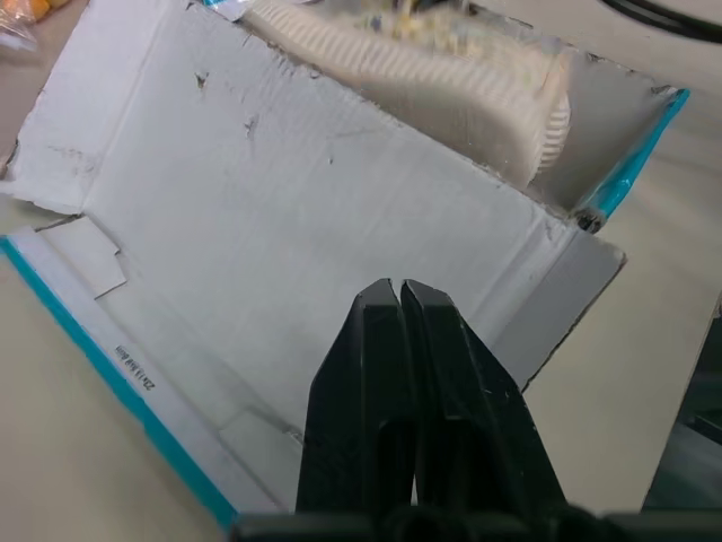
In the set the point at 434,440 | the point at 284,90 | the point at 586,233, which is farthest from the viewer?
the point at 284,90

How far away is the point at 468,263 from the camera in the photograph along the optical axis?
0.128m

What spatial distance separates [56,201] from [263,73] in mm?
124

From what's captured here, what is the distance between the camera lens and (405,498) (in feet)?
0.210

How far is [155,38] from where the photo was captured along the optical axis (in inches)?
7.56

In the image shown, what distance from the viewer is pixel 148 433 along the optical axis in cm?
16.0

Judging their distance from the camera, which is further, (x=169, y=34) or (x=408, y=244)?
(x=169, y=34)

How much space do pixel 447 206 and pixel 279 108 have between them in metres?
0.075

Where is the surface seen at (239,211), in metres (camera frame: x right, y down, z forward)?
(-0.047, -0.024, 0.174)

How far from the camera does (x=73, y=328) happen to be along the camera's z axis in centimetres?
17.9

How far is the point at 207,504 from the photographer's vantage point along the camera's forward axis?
0.485ft

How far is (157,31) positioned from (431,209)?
15.1 cm

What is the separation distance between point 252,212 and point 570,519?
0.478ft

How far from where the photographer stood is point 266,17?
17.5cm

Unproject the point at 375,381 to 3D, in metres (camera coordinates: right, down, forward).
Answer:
(0.002, 0.016, 0.065)

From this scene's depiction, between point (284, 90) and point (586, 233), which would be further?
point (284, 90)

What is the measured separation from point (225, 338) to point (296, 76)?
4.07 inches

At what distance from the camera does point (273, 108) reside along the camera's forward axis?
16.3 centimetres

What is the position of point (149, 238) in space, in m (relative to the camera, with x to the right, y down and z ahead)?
(-0.095, -0.015, 0.199)

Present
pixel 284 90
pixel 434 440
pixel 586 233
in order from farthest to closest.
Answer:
1. pixel 284 90
2. pixel 586 233
3. pixel 434 440

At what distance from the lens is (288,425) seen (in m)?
0.165

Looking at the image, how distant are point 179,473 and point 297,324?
0.066 m

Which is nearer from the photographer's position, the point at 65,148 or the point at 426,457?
the point at 426,457
